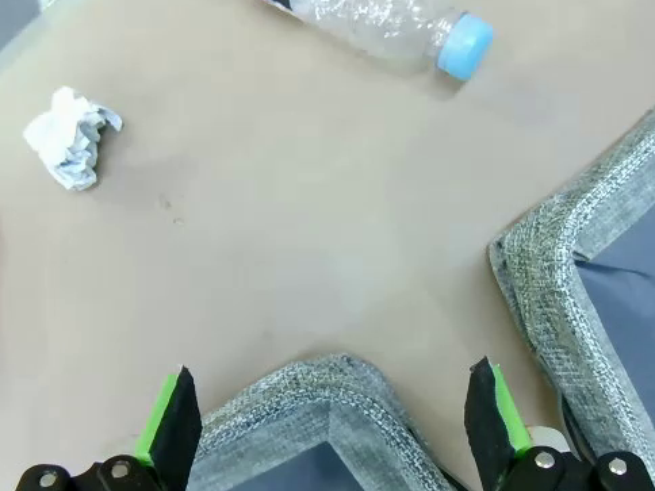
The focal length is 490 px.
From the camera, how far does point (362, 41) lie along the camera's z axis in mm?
235

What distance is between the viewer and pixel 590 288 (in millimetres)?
217

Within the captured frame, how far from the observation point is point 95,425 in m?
0.248

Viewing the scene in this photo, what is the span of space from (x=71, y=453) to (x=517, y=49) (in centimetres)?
34.9

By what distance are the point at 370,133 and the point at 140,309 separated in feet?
0.509

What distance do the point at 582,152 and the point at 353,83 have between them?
12.9cm

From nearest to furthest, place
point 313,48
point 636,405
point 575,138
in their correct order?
point 636,405
point 575,138
point 313,48

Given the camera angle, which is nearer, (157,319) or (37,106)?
(157,319)

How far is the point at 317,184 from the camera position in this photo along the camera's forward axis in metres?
0.249

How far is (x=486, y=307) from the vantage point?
0.761ft

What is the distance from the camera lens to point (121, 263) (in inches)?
10.13

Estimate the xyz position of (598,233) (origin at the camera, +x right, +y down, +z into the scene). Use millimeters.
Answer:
(134, -6, 217)

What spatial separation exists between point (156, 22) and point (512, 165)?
0.227 metres

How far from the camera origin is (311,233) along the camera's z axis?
0.246 meters

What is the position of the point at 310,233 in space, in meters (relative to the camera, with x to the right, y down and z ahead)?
(-0.008, -0.006, 0.247)

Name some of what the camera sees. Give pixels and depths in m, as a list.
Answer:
- crumpled white paper ball (72,135): 0.243 m

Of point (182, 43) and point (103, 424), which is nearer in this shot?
point (103, 424)

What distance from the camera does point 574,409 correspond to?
186 millimetres
